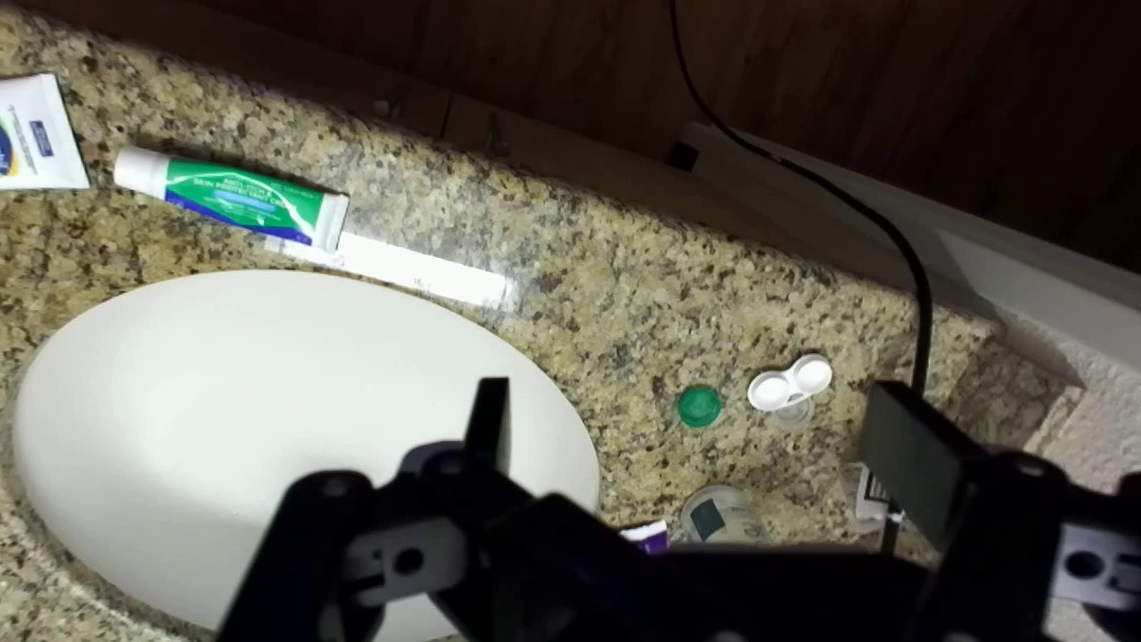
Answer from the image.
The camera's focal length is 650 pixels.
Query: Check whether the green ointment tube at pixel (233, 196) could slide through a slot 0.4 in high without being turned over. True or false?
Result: false
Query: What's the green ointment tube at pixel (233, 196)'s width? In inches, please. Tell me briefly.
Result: Around 1.2 in, I'd say.
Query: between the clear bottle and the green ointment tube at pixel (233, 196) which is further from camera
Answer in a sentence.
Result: My answer is the clear bottle.
